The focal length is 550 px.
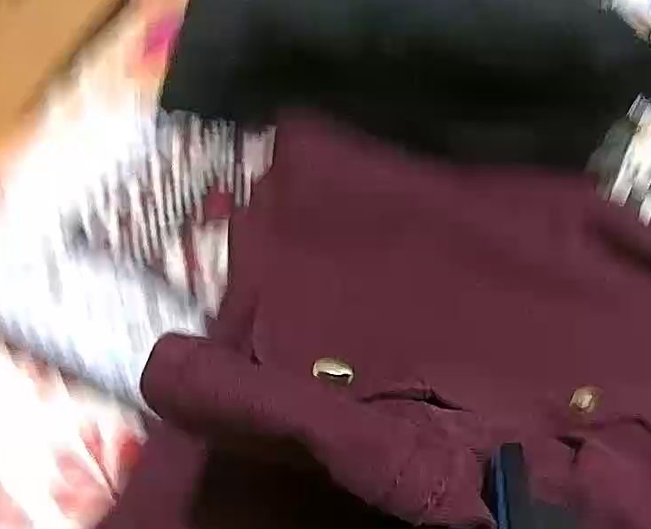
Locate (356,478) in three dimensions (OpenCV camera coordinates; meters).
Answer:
(0.004, 0.038, 0.092)

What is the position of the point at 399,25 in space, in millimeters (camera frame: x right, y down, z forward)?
(26, -102, 217)

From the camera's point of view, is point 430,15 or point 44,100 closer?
point 430,15

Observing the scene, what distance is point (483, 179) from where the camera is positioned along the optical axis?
0.819ft

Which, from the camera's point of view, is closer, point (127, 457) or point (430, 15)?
point (127, 457)

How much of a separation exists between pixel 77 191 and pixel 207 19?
0.323 ft

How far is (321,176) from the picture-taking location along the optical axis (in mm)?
219

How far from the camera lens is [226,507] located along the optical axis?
0.139 meters

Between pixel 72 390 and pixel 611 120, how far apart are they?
29.2 cm

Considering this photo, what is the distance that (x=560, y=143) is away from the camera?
0.263 metres

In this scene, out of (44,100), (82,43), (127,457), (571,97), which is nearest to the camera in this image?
(127,457)

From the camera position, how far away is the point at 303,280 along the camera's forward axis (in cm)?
19.7

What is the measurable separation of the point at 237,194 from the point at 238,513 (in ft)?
0.472

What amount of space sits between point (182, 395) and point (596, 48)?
218mm

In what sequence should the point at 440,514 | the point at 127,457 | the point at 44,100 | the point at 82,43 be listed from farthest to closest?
the point at 82,43
the point at 44,100
the point at 127,457
the point at 440,514

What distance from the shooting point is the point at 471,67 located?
226mm

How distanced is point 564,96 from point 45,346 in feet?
0.823

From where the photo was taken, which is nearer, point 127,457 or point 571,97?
point 127,457

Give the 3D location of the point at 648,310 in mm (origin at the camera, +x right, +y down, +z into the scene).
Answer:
(147, 19, 218)

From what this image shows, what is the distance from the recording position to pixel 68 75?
41.7 centimetres

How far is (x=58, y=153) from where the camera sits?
9.06 inches

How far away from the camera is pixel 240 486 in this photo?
143 millimetres

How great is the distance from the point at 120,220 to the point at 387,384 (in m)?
0.127
